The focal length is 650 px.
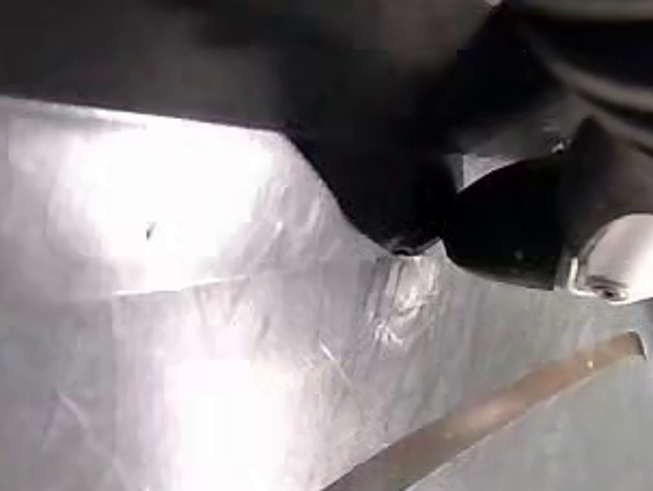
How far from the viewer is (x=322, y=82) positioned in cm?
9.9

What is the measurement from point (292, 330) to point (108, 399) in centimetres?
3.3

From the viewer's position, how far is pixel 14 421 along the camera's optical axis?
3.03 inches

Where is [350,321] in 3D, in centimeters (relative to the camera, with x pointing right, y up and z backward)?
(0.4, -1.4, -11.6)

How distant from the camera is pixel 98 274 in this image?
88mm

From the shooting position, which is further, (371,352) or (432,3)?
(371,352)

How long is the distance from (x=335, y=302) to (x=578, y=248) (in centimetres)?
3.9

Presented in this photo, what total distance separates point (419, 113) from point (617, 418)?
0.345 feet

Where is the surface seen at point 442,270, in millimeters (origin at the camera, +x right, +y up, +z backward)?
(23, -5, -136)

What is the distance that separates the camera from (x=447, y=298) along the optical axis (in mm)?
135

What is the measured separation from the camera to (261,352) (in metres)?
0.103

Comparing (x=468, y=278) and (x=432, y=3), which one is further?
(x=468, y=278)

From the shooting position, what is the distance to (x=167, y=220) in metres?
0.094

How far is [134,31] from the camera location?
0.078m

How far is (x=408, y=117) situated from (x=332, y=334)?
0.129 feet

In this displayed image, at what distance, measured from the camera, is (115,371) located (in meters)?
0.087

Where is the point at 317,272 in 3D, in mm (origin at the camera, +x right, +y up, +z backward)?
(-2, -5, -113)

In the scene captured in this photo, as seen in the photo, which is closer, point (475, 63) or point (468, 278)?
point (475, 63)

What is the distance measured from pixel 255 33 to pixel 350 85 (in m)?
0.020

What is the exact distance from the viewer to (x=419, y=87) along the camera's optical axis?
0.107 meters
